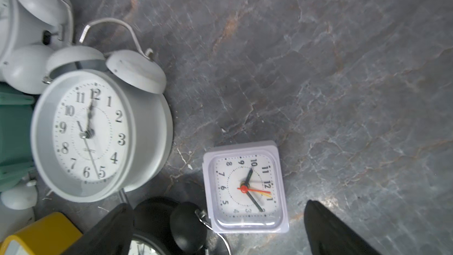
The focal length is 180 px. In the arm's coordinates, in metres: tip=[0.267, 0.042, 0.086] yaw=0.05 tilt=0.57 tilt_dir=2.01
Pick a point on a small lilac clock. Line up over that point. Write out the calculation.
Small lilac clock: at (244, 187)
Where the gripper would land: (236, 177)
Gap right in the image ~ 0.007 m
Gap up in the image ~ -0.004 m
Image right, in the arm's axes = (cos(yaw), sin(yaw)) = (cos(0.05), sin(0.05)) = (0.999, 0.050)
Image up, in the arm's axes = (-sin(yaw), cos(yaw)) = (-0.050, 0.999)
Move = gap right * image right + gap up * image up = 0.007 * (0.999, 0.050) + (-0.004) * (-0.050, 0.999) = (0.007, -0.004) m
Goal = tip + move = (0.267, 0.042) + (0.007, -0.004) = (0.274, 0.038) m
Length of the move = sqrt(0.007**2 + (-0.004)**2) = 0.008 m
Lined up before moving (within 0.02 m)? 0.008 < 0.02, so yes
